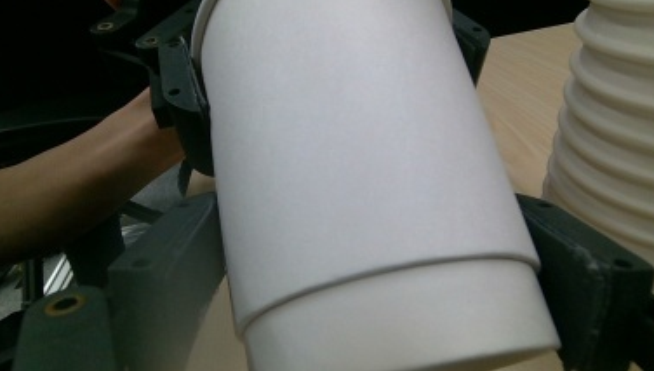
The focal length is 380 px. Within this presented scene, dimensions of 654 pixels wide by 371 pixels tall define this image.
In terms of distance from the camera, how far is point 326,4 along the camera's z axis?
7.5cm

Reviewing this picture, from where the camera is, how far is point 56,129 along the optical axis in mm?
345

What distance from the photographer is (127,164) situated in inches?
9.68

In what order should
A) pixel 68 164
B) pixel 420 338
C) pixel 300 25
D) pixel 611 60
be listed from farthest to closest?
pixel 68 164 > pixel 611 60 > pixel 300 25 > pixel 420 338

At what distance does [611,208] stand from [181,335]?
146 millimetres

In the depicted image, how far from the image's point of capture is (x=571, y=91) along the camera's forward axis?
14.7 centimetres

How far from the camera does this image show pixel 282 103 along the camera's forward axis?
6.9 cm

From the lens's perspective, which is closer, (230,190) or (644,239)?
(230,190)

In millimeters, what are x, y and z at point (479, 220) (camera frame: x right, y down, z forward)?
(25, 6, 62)

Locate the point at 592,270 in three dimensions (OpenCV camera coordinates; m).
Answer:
(0.044, 0.014, 0.062)

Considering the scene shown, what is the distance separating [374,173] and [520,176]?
0.742 feet

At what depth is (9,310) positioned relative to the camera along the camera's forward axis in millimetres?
1016

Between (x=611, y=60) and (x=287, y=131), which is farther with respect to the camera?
(x=611, y=60)

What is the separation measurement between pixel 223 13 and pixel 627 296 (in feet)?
0.31

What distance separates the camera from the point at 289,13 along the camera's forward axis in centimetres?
7.5

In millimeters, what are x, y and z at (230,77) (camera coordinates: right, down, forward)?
(-21, -24, 84)

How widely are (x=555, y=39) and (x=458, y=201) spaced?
0.51 m

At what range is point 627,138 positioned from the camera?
0.12m

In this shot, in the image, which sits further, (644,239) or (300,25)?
(644,239)

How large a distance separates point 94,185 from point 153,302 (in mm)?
228

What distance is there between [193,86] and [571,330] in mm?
97

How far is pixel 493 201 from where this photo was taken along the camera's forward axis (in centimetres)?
6.7

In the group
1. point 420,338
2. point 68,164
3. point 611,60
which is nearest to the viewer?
point 420,338
